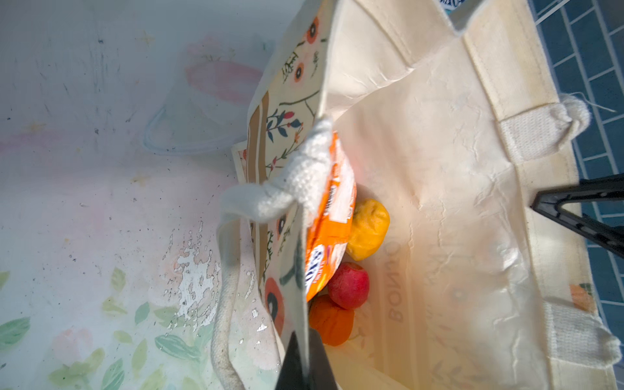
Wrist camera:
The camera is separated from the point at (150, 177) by 331mm.
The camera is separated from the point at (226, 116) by 379mm.
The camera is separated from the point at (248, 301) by 352mm.
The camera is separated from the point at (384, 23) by 109mm.
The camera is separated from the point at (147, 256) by 317mm.
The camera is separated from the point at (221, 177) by 365mm.
